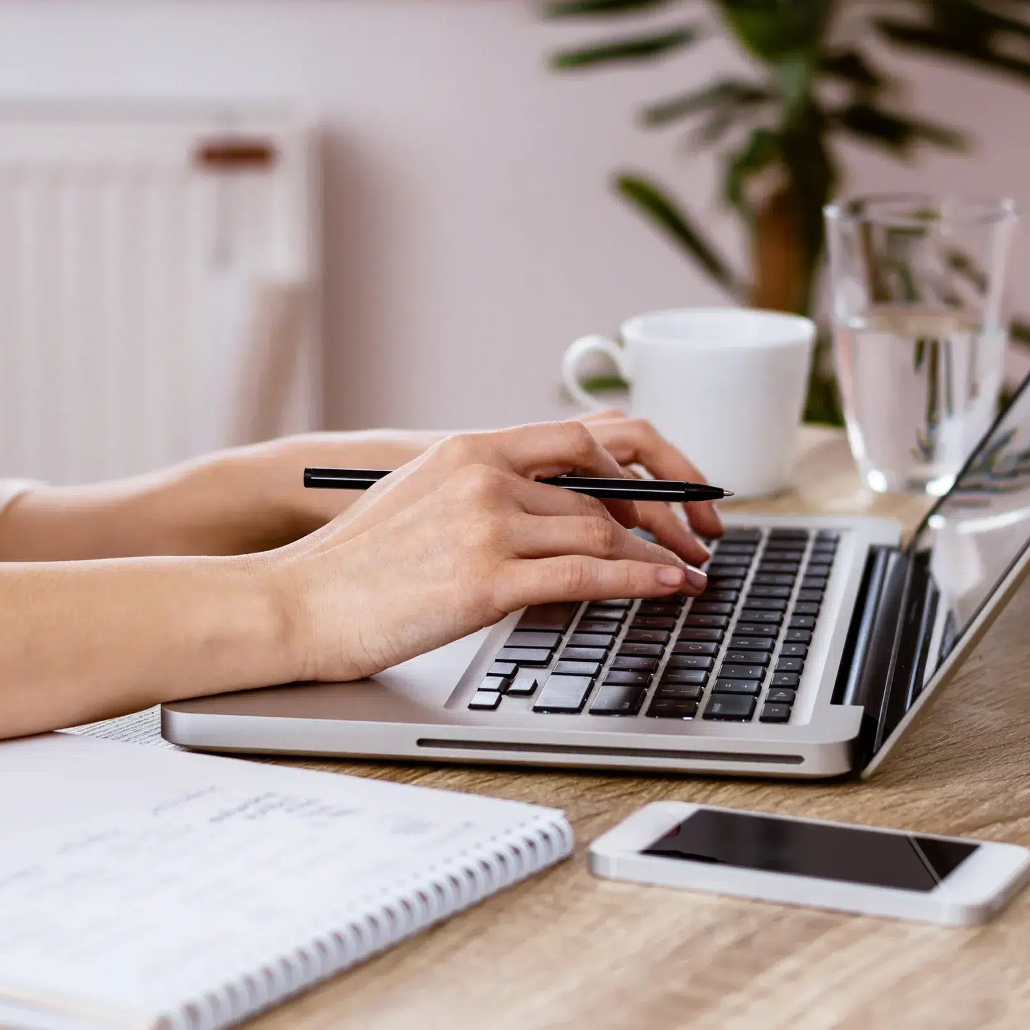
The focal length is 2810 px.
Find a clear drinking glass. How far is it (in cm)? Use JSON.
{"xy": [918, 329], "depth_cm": 119.3}
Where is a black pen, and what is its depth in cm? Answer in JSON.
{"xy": [564, 483], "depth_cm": 95.4}
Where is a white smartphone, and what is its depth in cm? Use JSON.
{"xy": [812, 864], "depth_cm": 76.8}
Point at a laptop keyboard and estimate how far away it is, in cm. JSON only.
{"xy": [677, 639], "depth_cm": 92.8}
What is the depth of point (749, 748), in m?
0.83
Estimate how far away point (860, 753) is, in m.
0.84
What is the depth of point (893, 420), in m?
1.20
